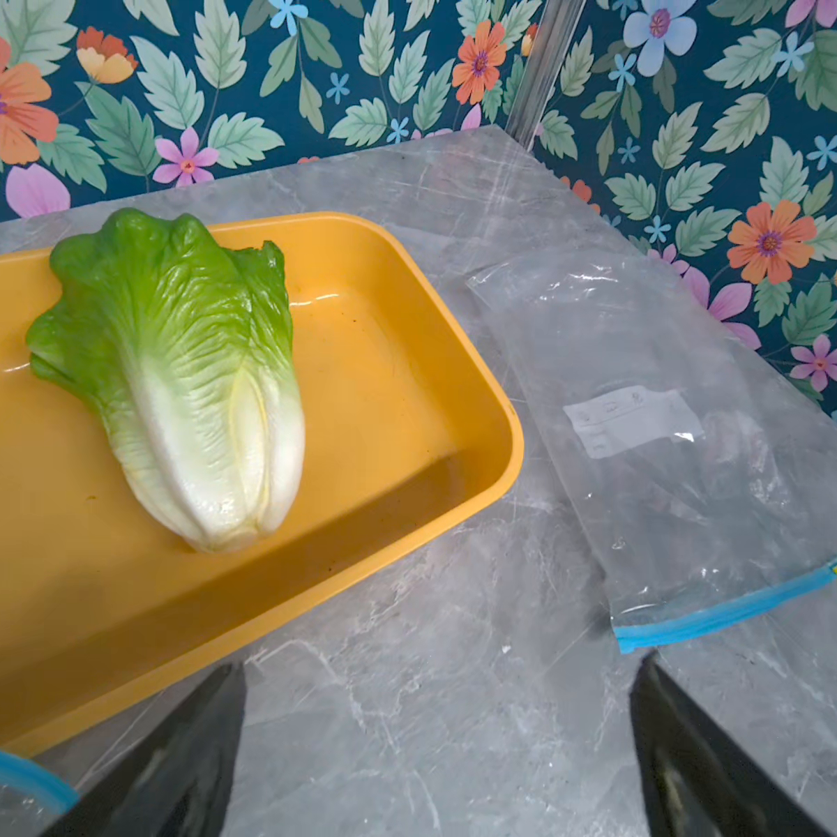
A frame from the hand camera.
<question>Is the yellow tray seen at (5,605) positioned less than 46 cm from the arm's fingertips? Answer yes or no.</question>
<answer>yes</answer>
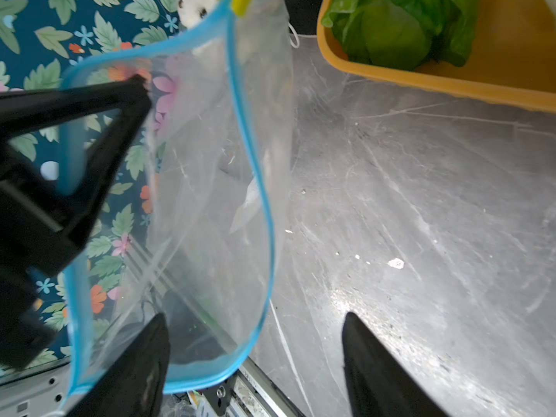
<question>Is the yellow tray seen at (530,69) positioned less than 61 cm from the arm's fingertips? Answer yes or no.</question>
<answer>yes</answer>
